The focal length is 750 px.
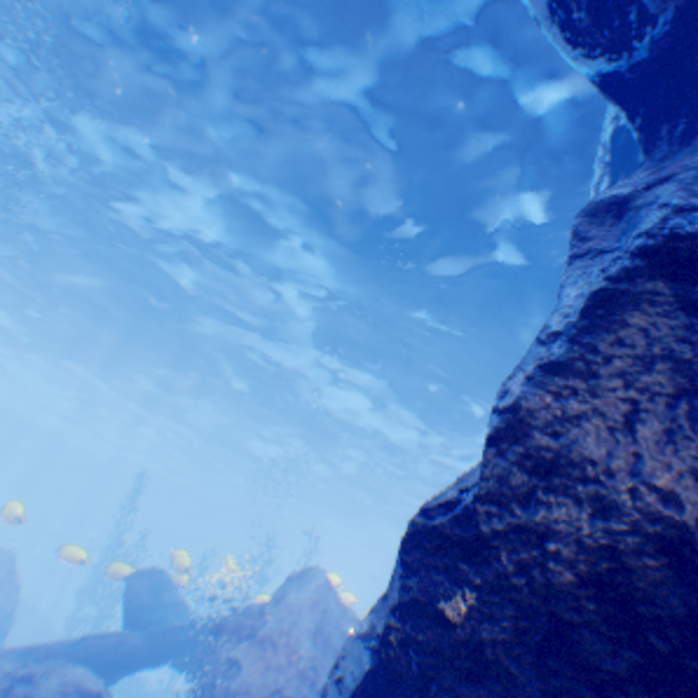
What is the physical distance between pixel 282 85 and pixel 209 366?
2169 centimetres

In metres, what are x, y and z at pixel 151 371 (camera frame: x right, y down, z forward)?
(-9.49, 0.77, 39.48)

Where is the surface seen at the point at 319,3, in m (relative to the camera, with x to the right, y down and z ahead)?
(-0.46, -5.73, 11.89)

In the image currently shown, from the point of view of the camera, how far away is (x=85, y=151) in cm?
2012

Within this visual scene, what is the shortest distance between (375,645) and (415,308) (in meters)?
16.5

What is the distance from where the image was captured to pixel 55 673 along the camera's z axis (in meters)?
13.3

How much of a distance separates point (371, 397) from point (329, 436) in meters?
8.81

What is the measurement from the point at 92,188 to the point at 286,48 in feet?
35.3

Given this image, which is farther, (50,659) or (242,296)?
(242,296)

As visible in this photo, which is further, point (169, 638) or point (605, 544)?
point (169, 638)

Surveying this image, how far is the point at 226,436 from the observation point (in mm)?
47663

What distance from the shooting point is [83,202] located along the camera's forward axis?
23.3 metres

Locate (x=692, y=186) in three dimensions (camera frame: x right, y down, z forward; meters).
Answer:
(2.05, -0.97, 4.15)

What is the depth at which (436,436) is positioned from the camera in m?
31.7

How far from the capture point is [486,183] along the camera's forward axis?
14.6m

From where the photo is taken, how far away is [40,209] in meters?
25.1

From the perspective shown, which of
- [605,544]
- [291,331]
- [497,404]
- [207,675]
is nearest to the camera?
[605,544]

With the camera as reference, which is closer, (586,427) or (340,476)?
(586,427)

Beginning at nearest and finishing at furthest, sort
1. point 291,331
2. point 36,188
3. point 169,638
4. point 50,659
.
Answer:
point 50,659 → point 169,638 → point 36,188 → point 291,331

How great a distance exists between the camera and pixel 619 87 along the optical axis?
202 inches

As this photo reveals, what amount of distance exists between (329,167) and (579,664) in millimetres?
13568

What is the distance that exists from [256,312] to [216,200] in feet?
22.9

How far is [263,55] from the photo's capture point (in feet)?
44.9
